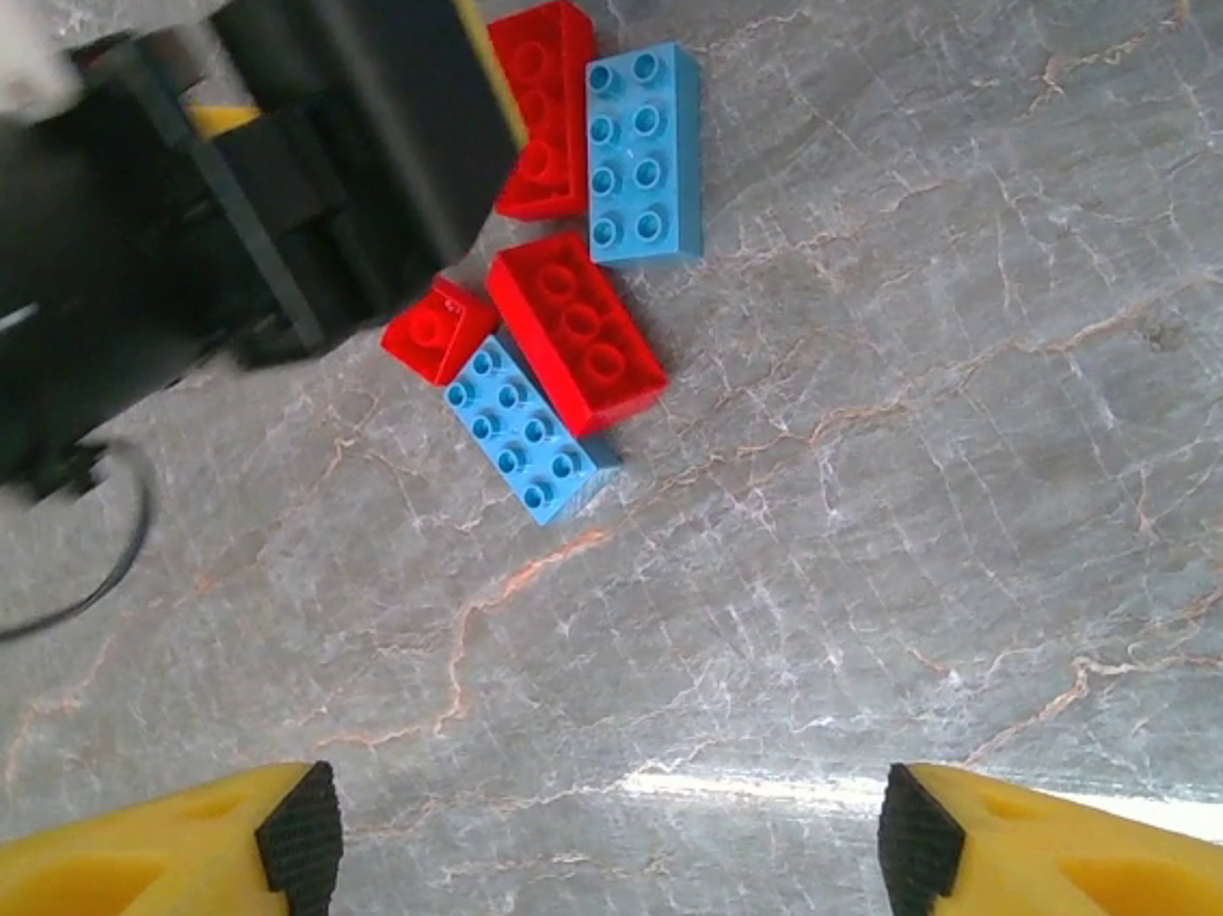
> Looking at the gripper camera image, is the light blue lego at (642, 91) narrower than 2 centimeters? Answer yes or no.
no
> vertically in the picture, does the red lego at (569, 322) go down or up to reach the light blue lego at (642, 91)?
up
